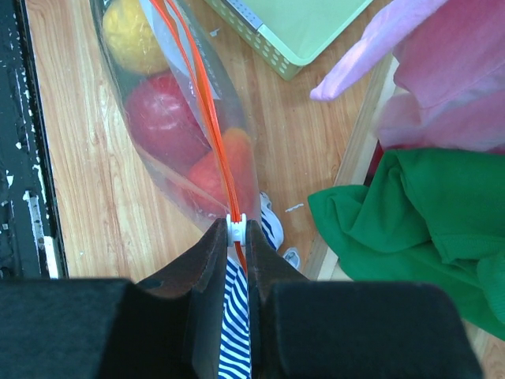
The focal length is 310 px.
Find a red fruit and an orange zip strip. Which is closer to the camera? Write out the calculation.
Red fruit: pixel (163, 126), depth ~ 20.3 cm
Orange zip strip: pixel (202, 88), depth ~ 14.8 cm
Compare the depths: 14.8 < 20.3
Answer: orange zip strip
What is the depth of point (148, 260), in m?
0.388
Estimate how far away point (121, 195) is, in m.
0.386
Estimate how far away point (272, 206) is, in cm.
40.7
